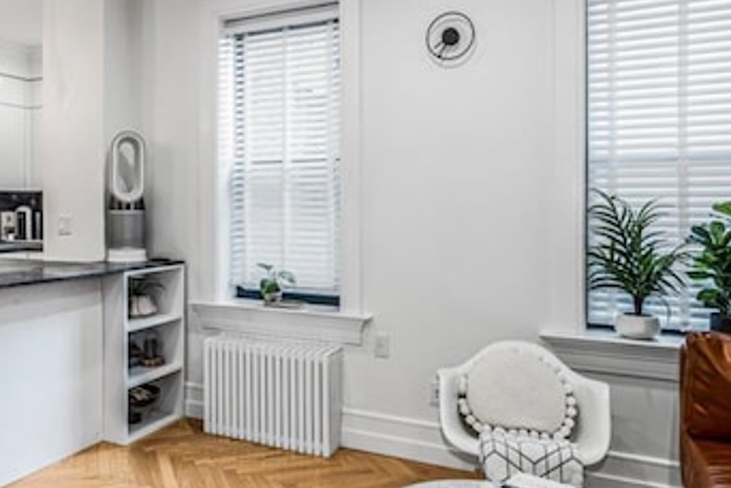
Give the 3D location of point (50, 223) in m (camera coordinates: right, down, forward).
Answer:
(-1.99, -0.13, 3.95)

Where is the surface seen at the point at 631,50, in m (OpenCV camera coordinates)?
(1.17, -0.87, 3.09)

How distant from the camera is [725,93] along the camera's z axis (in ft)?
9.78

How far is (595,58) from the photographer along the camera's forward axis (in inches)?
124

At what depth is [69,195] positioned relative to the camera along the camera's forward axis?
12.7ft

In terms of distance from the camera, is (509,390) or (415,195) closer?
(509,390)

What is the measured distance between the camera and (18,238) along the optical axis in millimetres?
5788

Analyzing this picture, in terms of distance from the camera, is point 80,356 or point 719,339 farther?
point 80,356

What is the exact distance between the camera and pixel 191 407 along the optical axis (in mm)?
3989

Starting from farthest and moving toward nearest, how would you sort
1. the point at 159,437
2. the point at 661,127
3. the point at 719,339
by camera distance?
the point at 159,437, the point at 661,127, the point at 719,339

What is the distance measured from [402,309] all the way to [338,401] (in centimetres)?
61

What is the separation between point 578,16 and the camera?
3066mm

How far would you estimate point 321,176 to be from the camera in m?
3.69

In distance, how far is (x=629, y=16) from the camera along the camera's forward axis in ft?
10.2

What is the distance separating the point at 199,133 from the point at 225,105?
23 centimetres

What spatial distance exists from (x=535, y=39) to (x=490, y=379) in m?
1.56

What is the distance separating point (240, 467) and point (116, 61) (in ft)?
8.05

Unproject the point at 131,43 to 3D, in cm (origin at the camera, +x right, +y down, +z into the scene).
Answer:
(-147, -126, 395)

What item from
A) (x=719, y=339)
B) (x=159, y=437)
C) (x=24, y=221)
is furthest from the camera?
(x=24, y=221)

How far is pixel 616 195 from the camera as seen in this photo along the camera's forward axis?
3147mm

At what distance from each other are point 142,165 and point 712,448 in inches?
123

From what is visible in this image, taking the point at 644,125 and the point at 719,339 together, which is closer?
the point at 719,339

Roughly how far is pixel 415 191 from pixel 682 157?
1169 mm
